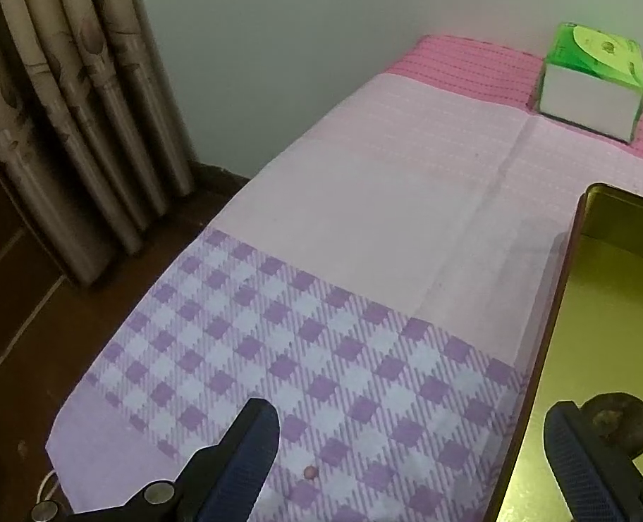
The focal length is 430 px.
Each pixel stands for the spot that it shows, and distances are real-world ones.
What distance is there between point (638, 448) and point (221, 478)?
17.4 centimetres

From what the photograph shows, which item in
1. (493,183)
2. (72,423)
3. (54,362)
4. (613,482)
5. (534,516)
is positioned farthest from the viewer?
(54,362)

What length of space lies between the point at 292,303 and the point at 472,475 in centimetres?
13.9

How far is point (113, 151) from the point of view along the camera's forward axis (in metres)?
0.884

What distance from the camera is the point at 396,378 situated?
0.214 m

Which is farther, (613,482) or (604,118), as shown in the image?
(604,118)

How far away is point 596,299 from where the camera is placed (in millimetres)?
220

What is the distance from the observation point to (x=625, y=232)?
0.227 metres

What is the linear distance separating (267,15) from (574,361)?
65.8 centimetres

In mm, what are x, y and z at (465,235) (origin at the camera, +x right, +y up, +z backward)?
(92, 17, -267)

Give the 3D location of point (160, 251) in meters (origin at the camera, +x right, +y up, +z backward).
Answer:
(-0.416, 0.029, -1.061)

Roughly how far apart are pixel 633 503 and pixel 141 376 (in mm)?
251

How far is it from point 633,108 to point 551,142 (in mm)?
85

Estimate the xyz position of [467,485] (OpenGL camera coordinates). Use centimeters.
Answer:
(6.5, -10.5, -17.4)

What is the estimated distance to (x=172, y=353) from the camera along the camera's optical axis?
248mm

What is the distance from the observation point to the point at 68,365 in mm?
920

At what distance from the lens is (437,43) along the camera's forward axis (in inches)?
18.09

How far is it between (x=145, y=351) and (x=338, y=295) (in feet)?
0.412

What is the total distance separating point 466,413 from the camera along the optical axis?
0.641 ft

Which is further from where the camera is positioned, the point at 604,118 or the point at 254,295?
the point at 604,118

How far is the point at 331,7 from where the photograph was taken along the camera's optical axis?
1.782 feet

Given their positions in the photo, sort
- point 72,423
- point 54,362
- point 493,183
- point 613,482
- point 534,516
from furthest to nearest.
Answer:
point 54,362, point 493,183, point 72,423, point 534,516, point 613,482

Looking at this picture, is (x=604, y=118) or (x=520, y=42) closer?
(x=604, y=118)
